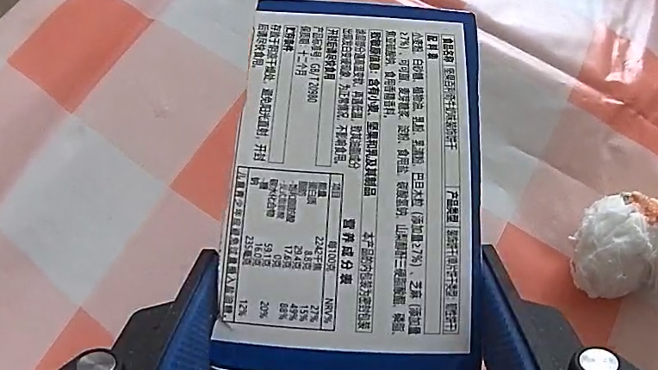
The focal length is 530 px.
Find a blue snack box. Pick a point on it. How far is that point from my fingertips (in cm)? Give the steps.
Where the fingertips would meet: pixel (346, 269), depth ≈ 13.1 cm
Blue snack box: pixel (355, 194), depth ≈ 11.2 cm
Forward = object depth - fingertip depth = 11.2 - 13.1 = -1.9 cm
Right of the fingertips ≈ 0.2 cm
Down from the fingertips ≈ -2.1 cm
Straight-line distance = √(forward² + right² + down²) = √((-1.9)² + 0.2² + (-2.1)²) = 2.8 cm
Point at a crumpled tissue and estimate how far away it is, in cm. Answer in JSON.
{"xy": [652, 246], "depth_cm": 15.3}
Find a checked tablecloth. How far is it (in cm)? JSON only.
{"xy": [32, 113], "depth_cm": 19.8}
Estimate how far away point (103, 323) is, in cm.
16.1
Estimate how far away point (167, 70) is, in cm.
21.0
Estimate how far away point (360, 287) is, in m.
0.104
